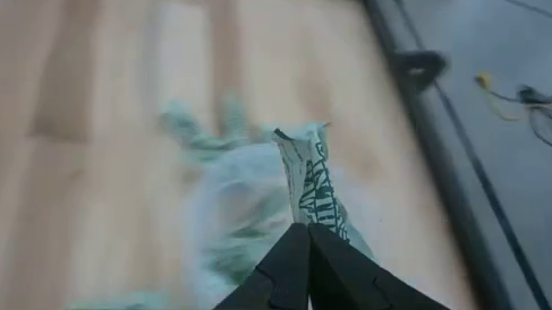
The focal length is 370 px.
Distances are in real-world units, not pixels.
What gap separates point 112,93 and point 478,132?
2213 millimetres

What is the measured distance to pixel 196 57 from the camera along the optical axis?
13.66 inches

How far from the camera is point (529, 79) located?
269.6cm

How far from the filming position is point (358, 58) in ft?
1.47

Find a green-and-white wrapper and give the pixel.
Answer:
[319,198]

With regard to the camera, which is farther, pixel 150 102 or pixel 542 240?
pixel 542 240

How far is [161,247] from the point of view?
9.39 inches

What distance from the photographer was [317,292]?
0.09m

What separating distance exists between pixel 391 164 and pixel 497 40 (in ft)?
10.00

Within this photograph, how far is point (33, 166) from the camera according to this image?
23.6 centimetres

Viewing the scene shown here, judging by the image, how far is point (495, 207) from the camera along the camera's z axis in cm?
179.2

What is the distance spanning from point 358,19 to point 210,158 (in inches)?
12.70

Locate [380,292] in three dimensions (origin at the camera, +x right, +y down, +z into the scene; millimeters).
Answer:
(18, 24, 64)

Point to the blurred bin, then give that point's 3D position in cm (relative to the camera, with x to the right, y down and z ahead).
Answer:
(238, 223), at (-2.8, 5.1, 26.8)

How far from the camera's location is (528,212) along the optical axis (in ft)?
6.16

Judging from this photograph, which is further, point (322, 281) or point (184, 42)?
point (184, 42)

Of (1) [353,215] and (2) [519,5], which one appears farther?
(2) [519,5]

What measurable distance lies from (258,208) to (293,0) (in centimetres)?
29.8

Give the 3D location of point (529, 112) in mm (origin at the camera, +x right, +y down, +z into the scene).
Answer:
(1687, -281, 2456)
